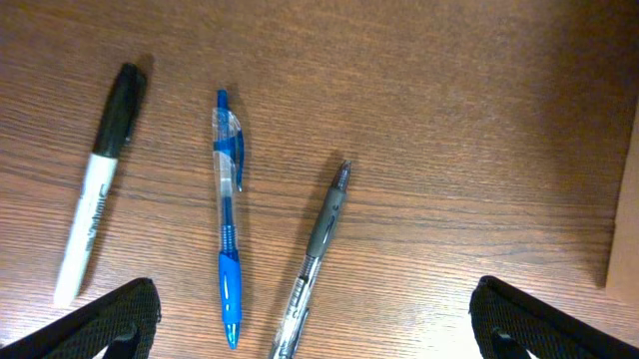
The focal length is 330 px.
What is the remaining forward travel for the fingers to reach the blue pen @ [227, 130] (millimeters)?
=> about 97 millimetres
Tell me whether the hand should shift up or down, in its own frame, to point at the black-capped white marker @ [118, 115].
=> up
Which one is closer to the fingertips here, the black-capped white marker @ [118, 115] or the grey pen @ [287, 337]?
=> the grey pen
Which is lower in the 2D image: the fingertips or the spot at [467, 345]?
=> the spot at [467, 345]
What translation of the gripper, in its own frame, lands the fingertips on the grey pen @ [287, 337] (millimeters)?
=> 18 millimetres to the left, 88 millimetres down, 54 millimetres forward
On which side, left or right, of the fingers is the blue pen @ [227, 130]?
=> left
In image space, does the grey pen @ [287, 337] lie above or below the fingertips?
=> below
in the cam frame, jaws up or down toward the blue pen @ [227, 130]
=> up
